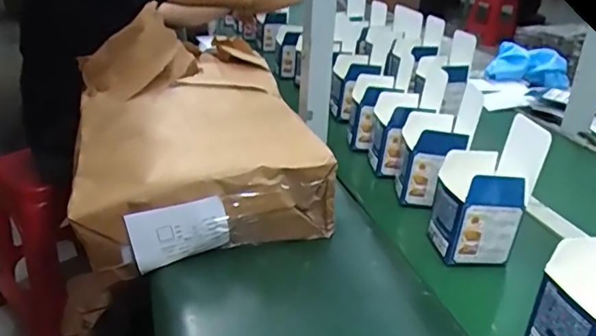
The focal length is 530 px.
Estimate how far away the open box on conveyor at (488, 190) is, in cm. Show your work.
Endpoints: (517, 113), (461, 263)
True span: about 20.8 cm
Span in the image = sqrt((517 - 461)^2 + (263 - 113)^2) = 160 px
Distance = focal length * true span / span in the image = 530 * 20.8 / 160 = 68.9 cm
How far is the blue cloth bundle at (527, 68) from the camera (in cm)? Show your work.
Endpoints: (484, 70), (570, 82)
True span: about 21.7 cm
Span in the image = sqrt((570 - 484)^2 + (82 - 70)^2) = 87 px
Distance = focal length * true span / span in the image = 530 * 21.7 / 87 = 132.2 cm
